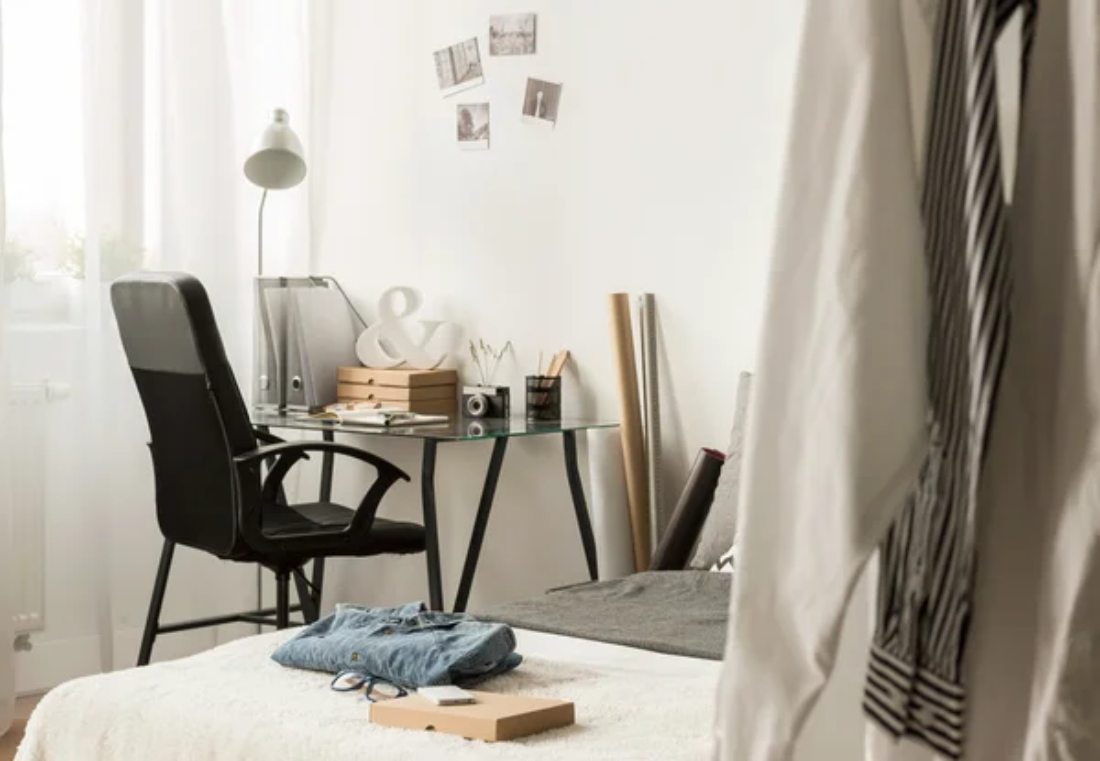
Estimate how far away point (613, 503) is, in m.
3.871
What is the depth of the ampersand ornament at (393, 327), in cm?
435.2
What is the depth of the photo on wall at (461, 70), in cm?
437.9
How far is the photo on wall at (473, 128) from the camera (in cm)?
435.2
